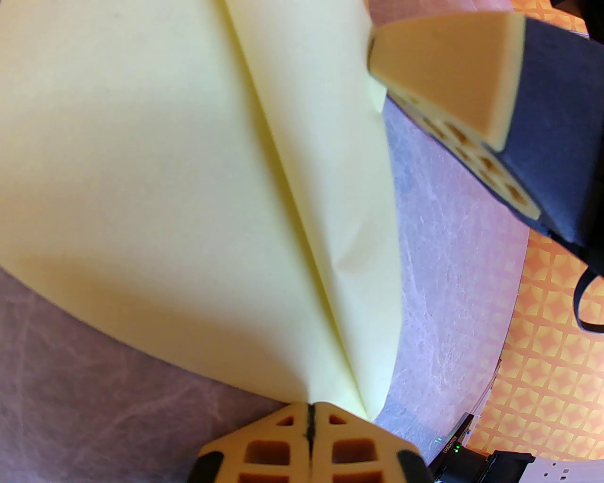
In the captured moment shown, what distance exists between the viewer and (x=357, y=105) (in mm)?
73

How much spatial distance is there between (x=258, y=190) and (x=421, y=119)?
4.7cm

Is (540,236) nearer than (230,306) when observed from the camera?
No

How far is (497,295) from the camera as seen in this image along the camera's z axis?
0.283m

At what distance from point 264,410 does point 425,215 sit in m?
0.094

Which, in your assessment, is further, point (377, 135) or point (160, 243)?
point (377, 135)

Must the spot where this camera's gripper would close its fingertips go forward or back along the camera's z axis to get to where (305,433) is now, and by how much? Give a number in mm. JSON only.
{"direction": "back", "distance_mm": 22}

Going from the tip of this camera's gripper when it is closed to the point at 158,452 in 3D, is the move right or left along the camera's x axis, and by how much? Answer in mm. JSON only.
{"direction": "left", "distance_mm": 29}

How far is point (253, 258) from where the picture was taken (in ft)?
0.224

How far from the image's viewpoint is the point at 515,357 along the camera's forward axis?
52.9 centimetres

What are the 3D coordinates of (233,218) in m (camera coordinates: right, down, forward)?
(-0.014, -0.007, 0.063)

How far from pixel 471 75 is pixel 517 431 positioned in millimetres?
798

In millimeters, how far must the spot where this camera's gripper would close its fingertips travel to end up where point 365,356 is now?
32

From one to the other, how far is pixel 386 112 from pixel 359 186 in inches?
1.19

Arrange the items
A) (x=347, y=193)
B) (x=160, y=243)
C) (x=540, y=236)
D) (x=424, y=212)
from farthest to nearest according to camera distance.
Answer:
(x=540, y=236) → (x=424, y=212) → (x=347, y=193) → (x=160, y=243)

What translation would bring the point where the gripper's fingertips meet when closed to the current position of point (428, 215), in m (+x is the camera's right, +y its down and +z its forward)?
(0.058, -0.061, 0.031)

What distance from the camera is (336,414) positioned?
79 mm

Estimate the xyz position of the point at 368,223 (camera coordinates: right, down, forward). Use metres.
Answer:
(0.019, -0.008, 0.087)

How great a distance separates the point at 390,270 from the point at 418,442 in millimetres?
201

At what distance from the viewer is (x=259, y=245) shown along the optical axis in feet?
0.226

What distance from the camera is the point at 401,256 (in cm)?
11.3

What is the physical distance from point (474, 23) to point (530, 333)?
67.2cm

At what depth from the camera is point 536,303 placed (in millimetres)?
497

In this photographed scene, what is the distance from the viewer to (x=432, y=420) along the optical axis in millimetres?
219

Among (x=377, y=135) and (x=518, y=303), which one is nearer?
(x=377, y=135)

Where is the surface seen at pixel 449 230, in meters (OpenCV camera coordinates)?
(0.073, -0.011, 0.143)

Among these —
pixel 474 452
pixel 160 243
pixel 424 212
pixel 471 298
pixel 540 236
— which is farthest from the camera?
pixel 540 236
